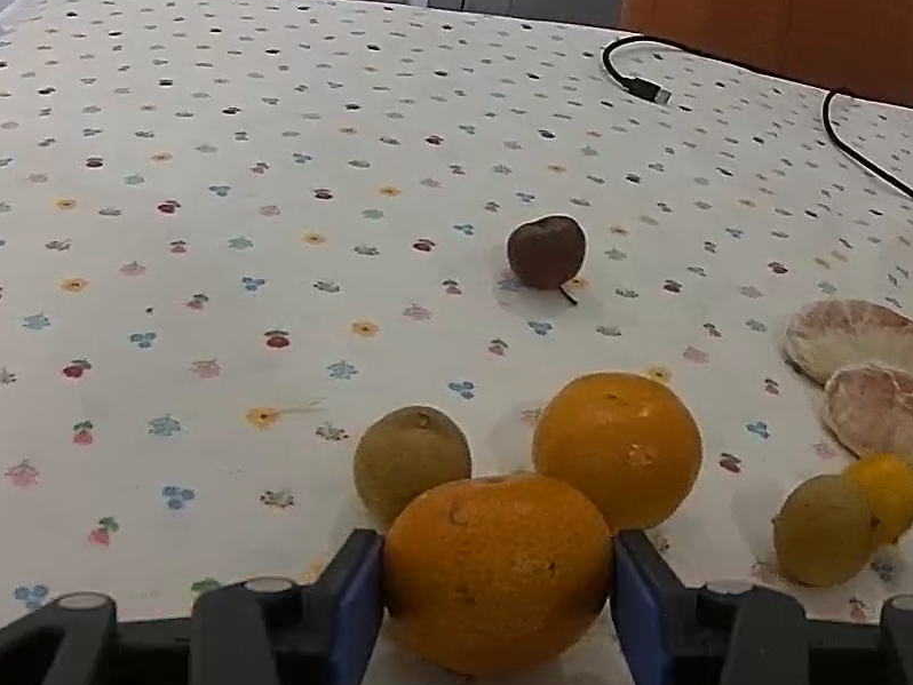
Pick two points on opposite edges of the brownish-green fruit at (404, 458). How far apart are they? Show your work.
Real size ≈ 2.6 cm
Edge pixels: (355, 488), (458, 427)
Size in the image = √((458 − 355)² + (488 − 427)²) = 120 px
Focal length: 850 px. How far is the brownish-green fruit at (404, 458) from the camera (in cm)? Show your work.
Depth = focal length × real size ÷ size in the image = 850 × 2.6 ÷ 120 = 18.4 cm
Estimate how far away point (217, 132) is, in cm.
32.1
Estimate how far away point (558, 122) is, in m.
0.393
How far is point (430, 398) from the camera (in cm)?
22.3
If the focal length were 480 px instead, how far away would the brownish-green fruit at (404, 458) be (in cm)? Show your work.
Depth = focal length × real size ÷ size in the image = 480 × 2.6 ÷ 120 = 10.4 cm
